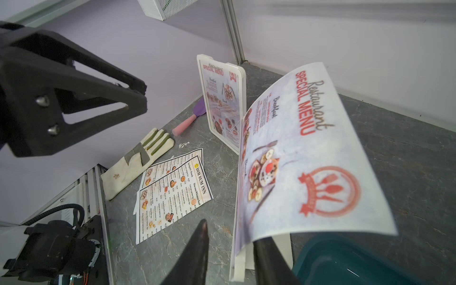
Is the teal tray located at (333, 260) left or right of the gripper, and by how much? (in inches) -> 6.7 right
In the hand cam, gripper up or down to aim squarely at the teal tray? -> down
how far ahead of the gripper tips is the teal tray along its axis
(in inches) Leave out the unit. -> 3.5
